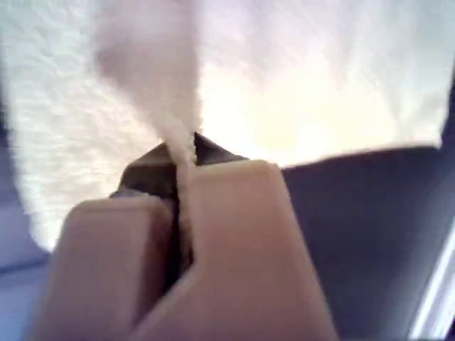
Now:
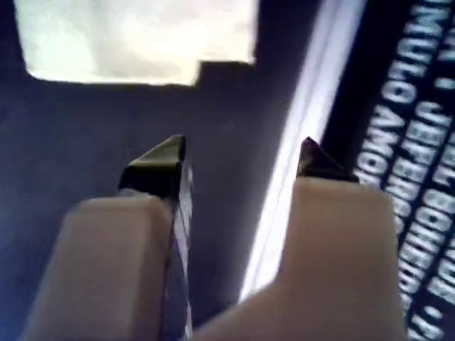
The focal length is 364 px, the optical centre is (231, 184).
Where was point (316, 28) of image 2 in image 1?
out of view
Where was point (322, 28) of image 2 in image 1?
out of view
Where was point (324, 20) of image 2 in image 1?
out of view
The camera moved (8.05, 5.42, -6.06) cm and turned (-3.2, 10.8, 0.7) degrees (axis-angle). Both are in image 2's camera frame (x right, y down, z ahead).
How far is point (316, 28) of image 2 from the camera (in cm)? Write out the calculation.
Same point in image 1: out of view, so can't triangulate
Depth ≈ 37.8 cm
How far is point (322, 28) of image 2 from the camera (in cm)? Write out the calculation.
Same point in image 1: out of view, so can't triangulate
Depth ≈ 37.9 cm
